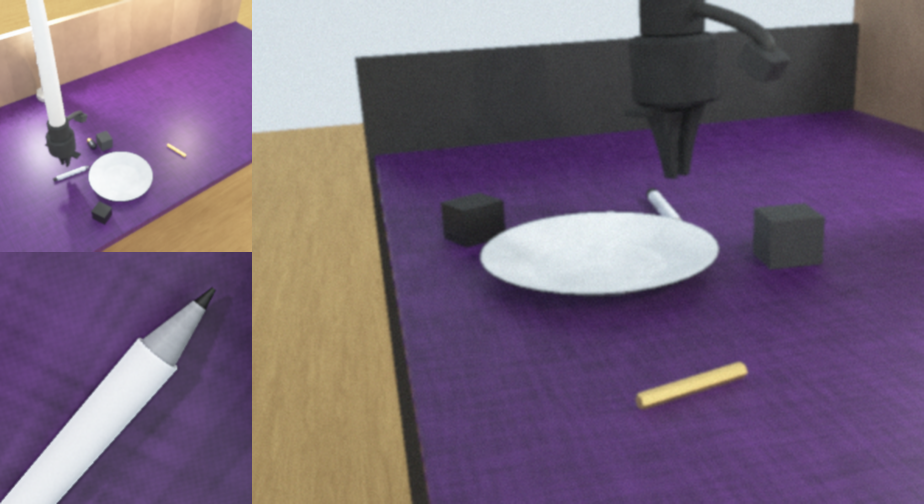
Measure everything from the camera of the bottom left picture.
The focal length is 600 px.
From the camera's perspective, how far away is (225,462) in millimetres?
182

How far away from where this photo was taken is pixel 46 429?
0.165m

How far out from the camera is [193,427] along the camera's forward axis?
175mm

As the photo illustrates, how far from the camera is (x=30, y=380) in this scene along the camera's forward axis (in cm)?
15.8

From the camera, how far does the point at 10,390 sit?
15.8 centimetres
